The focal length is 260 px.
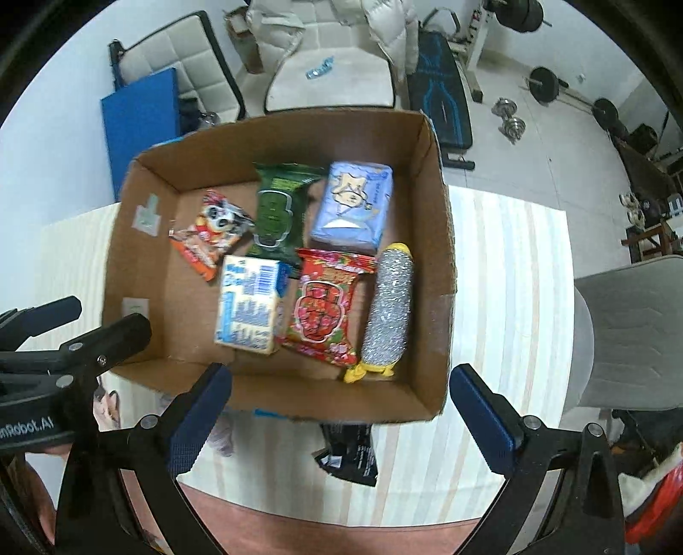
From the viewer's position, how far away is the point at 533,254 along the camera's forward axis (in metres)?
0.28

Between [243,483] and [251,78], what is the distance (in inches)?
78.92

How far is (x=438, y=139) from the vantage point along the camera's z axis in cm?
97.8

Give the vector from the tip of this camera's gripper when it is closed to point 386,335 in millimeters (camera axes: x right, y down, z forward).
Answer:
(44, 7, 114)

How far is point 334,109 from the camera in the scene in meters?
0.20

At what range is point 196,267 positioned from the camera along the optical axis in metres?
0.29

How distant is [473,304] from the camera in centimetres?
28.5

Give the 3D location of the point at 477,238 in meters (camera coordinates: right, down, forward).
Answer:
(0.173, -0.063, 0.293)

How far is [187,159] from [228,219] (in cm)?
10.1

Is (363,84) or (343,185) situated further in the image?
(363,84)

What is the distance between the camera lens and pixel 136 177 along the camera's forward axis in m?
0.24

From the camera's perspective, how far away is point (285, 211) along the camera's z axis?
0.851 feet

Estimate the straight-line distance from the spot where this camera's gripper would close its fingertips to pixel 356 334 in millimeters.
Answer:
153

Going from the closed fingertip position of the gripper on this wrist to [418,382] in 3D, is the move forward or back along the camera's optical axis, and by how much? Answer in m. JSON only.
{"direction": "forward", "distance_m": 0.096}

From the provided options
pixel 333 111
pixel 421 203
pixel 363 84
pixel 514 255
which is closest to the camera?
pixel 333 111

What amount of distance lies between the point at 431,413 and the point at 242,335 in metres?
0.19

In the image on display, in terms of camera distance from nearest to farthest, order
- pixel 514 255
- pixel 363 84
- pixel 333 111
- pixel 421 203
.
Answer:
pixel 333 111 < pixel 421 203 < pixel 514 255 < pixel 363 84

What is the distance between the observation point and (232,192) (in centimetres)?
32.1

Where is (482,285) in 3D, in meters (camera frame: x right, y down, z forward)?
(0.174, -0.004, 0.286)

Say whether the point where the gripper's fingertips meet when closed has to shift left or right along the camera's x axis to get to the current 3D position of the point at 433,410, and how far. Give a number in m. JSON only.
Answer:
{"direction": "right", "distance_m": 0.070}

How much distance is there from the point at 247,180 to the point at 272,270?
0.491 ft

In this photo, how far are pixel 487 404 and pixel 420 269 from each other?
0.18 meters

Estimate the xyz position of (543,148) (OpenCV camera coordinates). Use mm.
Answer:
(1183, -809, 1012)

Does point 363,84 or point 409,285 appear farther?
point 363,84

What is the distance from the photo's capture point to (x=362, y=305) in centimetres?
28.7

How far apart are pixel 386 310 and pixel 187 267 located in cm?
26.3
